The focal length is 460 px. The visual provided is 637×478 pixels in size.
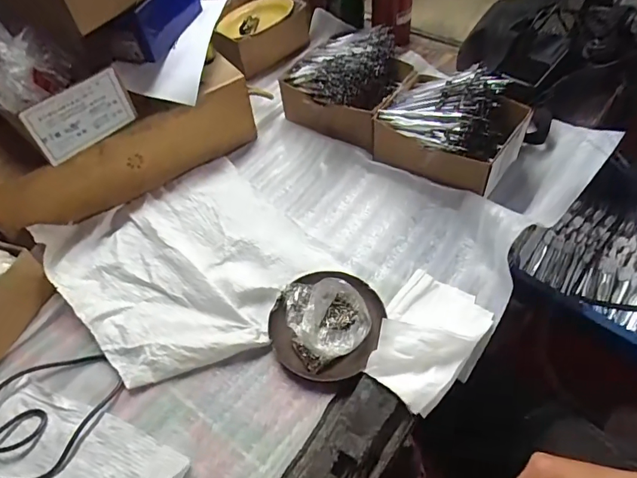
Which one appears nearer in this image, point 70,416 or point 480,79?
point 70,416

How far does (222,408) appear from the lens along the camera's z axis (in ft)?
1.432

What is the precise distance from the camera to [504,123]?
57.1 centimetres

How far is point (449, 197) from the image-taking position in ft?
1.816

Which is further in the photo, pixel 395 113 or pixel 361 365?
pixel 395 113

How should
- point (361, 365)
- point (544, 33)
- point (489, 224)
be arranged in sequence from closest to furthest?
point (361, 365) < point (489, 224) < point (544, 33)

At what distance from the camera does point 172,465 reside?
40.7 centimetres

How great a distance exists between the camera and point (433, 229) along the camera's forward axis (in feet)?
1.797

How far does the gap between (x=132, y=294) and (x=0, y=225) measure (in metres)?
0.169

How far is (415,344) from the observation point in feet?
1.411

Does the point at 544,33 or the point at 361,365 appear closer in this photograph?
the point at 361,365

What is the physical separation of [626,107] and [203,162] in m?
0.630

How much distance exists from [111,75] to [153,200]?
0.506 ft

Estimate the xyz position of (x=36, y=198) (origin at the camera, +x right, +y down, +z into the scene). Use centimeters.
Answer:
(-32.1, -4.6, 52.4)

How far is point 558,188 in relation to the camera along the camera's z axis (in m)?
0.554

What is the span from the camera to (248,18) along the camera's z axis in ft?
2.483

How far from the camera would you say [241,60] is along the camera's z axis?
28.17 inches

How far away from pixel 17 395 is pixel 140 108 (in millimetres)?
331

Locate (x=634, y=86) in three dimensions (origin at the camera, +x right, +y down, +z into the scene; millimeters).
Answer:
(468, -225, 679)

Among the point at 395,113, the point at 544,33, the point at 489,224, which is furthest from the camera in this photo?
the point at 544,33

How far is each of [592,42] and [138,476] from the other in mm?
786

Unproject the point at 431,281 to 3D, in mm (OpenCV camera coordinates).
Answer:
(120, 45, 488)

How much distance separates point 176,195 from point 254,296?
186 millimetres
